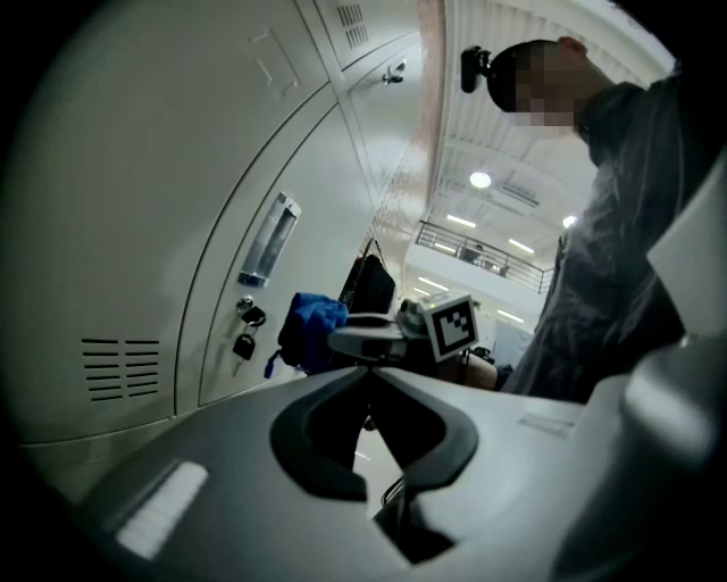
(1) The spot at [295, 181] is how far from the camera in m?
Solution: roughly 0.171 m
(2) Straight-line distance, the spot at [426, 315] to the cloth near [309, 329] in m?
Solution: roughly 0.127 m
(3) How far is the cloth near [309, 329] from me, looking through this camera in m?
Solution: roughly 0.179 m
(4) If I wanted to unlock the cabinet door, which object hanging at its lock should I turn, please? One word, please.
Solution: Key
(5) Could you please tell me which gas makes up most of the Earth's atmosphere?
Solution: Nitrogen
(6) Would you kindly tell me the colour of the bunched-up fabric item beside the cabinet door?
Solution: Blue
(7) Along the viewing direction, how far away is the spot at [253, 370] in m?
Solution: roughly 0.220 m
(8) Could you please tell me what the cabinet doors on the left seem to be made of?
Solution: Painted metal
